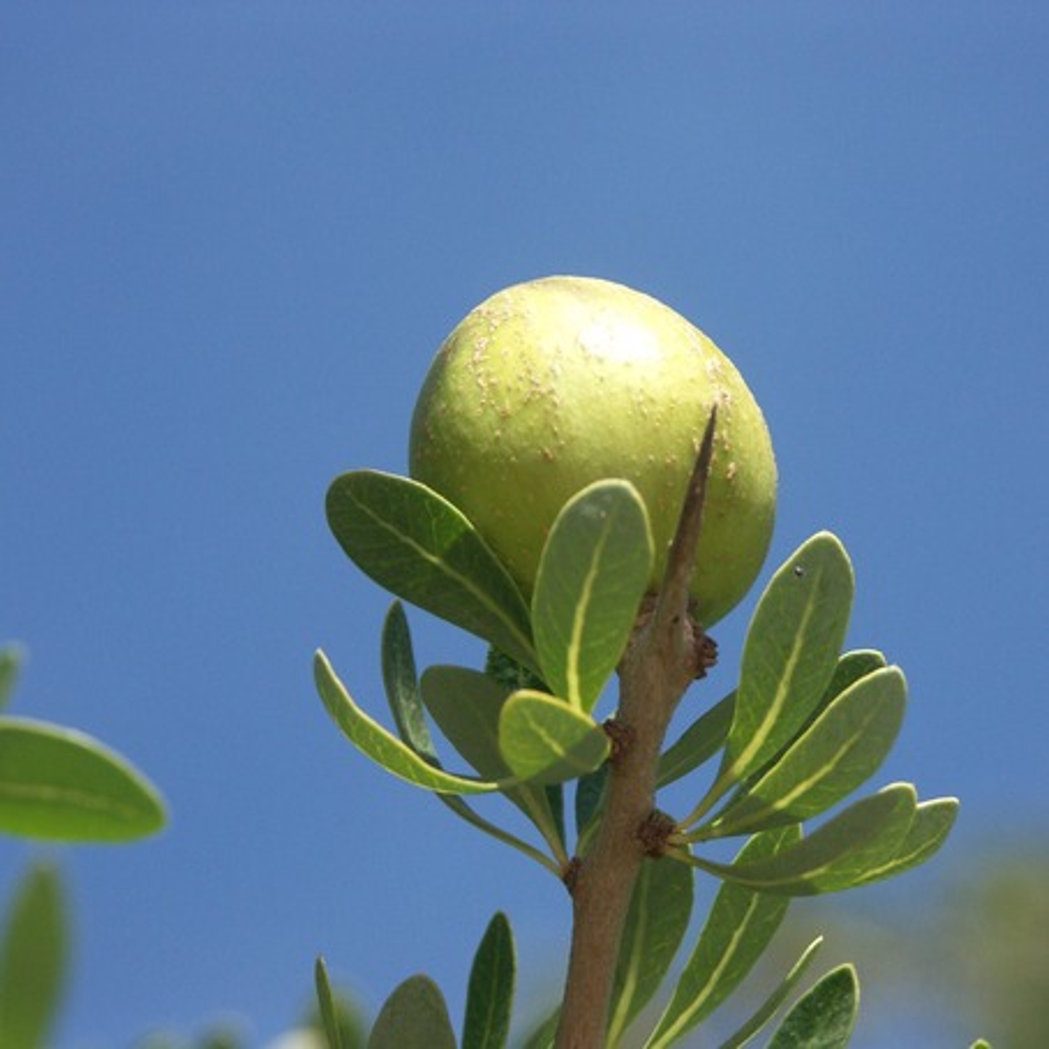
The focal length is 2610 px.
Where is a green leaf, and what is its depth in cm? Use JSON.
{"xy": [791, 652], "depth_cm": 27.9}
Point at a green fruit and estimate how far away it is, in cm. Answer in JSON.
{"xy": [590, 426], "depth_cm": 28.6}
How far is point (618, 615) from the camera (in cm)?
26.2
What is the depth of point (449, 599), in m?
0.296
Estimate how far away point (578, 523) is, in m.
0.255
